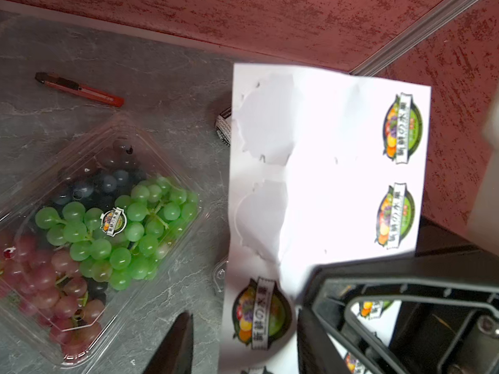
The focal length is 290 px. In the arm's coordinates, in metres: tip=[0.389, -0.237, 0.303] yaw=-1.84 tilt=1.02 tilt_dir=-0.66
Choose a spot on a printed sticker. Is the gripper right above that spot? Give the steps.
Printed sticker: pixel (259, 312)
Where the gripper would land: (245, 323)
Gap right in the picture ~ 0.001 m
Gap up in the picture ~ 0.003 m
Picture right, in the arm's axes = (cos(yaw), sin(yaw)) = (cos(-1.84), sin(-1.84)) = (-0.266, -0.964)
Picture up, in the arm's axes = (-sin(yaw), cos(yaw)) = (0.964, -0.266)
Move = gap right * picture right + gap up * picture up = 0.001 * (-0.266, -0.964) + 0.003 * (0.964, -0.266) = (0.003, -0.002) m
Goal = tip + move = (0.389, -0.237) + (0.003, -0.002) = (0.392, -0.239) m
Distance to move = sqrt(0.003**2 + (-0.002)**2) = 0.004 m
Lined up (within 0.02 m)? 0.004 < 0.02, so yes
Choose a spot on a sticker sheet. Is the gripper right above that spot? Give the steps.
Sticker sheet: pixel (325, 157)
Where the gripper would land: (245, 323)
Gap right in the picture ~ 0.005 m
Gap up in the picture ~ 0.043 m
Picture right, in the arm's axes = (cos(yaw), sin(yaw)) = (cos(-1.84), sin(-1.84)) = (-0.266, -0.964)
Picture up, in the arm's axes = (-sin(yaw), cos(yaw)) = (0.964, -0.266)
Move = gap right * picture right + gap up * picture up = 0.005 * (-0.266, -0.964) + 0.043 * (0.964, -0.266) = (0.040, -0.016) m
Goal = tip + move = (0.389, -0.237) + (0.040, -0.016) = (0.429, -0.253) m
Distance to move = sqrt(0.040**2 + (-0.016)**2) = 0.043 m
Lined up (within 0.02 m)? 0.043 >= 0.02, so no
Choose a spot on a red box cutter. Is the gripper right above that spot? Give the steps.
Red box cutter: pixel (79, 89)
Where the gripper would land: (245, 323)
Gap right in the picture ~ -0.085 m
Gap up in the picture ~ 0.247 m
Picture right, in the arm's axes = (cos(yaw), sin(yaw)) = (cos(-1.84), sin(-1.84)) = (-0.266, -0.964)
Picture up, in the arm's axes = (-sin(yaw), cos(yaw)) = (0.964, -0.266)
Move = gap right * picture right + gap up * picture up = -0.085 * (-0.266, -0.964) + 0.247 * (0.964, -0.266) = (0.261, 0.016) m
Goal = tip + move = (0.389, -0.237) + (0.261, 0.016) = (0.650, -0.221) m
Distance to move = sqrt(0.261**2 + 0.016**2) = 0.261 m
Lined up (within 0.02 m)? 0.261 >= 0.02, so no
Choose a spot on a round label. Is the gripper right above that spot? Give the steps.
Round label: pixel (113, 220)
Where the gripper would land: (245, 323)
Gap right in the picture ~ -0.026 m
Gap up in the picture ~ 0.074 m
Picture right, in the arm's axes = (cos(yaw), sin(yaw)) = (cos(-1.84), sin(-1.84)) = (-0.266, -0.964)
Picture up, in the arm's axes = (-sin(yaw), cos(yaw)) = (0.964, -0.266)
Move = gap right * picture right + gap up * picture up = -0.026 * (-0.266, -0.964) + 0.074 * (0.964, -0.266) = (0.078, 0.005) m
Goal = tip + move = (0.389, -0.237) + (0.078, 0.005) = (0.467, -0.232) m
Distance to move = sqrt(0.078**2 + 0.005**2) = 0.078 m
Lined up (within 0.02 m)? 0.078 >= 0.02, so no
